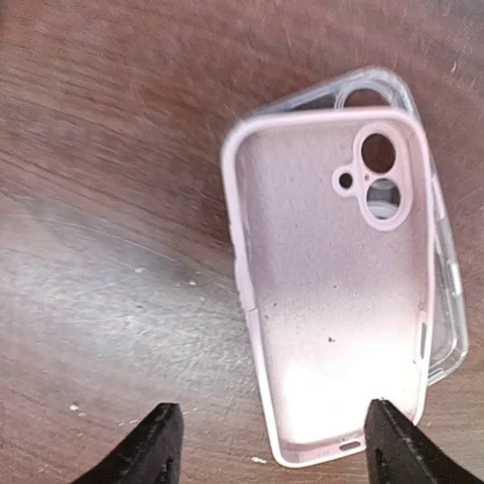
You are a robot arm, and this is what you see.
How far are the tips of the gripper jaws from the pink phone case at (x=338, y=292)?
About 5.7 centimeters from the pink phone case at (x=338, y=292).

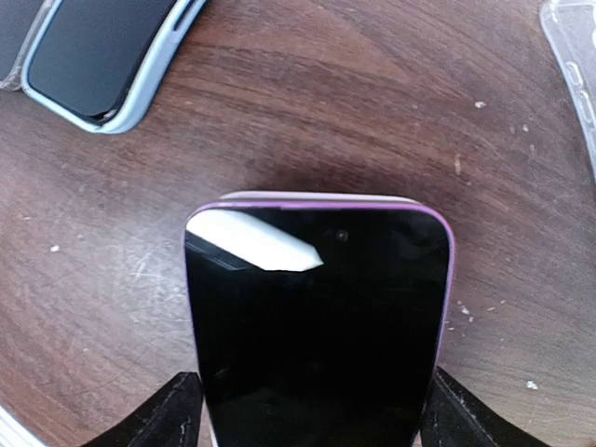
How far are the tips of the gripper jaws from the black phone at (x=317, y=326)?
About 2.7 centimeters from the black phone at (x=317, y=326).

